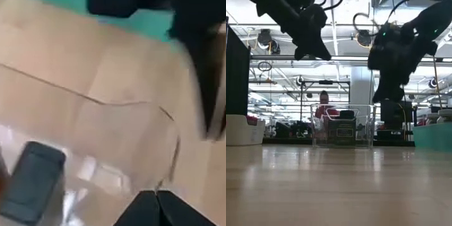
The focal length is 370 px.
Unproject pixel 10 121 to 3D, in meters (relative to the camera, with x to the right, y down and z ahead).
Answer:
(-0.101, 0.009, 0.366)

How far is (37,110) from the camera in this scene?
0.38 metres

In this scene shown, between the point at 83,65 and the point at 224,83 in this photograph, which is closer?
the point at 224,83

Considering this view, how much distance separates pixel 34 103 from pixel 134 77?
11.3cm

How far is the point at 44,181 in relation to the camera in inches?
9.72

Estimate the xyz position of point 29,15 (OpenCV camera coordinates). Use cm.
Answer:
(-9.7, -11.3, 44.2)

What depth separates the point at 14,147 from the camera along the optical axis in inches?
13.84

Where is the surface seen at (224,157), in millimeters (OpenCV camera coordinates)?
(115, 46, 375)

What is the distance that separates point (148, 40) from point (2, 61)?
17.0 centimetres

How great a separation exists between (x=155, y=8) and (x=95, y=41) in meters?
0.20

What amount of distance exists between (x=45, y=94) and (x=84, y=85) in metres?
0.04

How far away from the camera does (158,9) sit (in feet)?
0.80

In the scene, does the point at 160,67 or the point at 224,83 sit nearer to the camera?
the point at 224,83

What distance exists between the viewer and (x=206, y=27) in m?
0.21

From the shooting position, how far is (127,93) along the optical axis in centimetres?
40.2

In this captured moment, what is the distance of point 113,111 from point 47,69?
0.09 m

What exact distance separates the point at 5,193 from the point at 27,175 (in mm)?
19

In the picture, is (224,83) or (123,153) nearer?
(224,83)

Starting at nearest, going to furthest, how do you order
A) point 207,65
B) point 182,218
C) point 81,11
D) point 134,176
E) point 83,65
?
point 182,218, point 207,65, point 134,176, point 83,65, point 81,11

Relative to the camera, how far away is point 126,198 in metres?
0.34

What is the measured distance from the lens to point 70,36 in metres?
0.43

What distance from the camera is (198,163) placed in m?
0.37

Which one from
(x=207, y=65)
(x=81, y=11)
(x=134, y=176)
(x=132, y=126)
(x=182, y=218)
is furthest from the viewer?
(x=81, y=11)
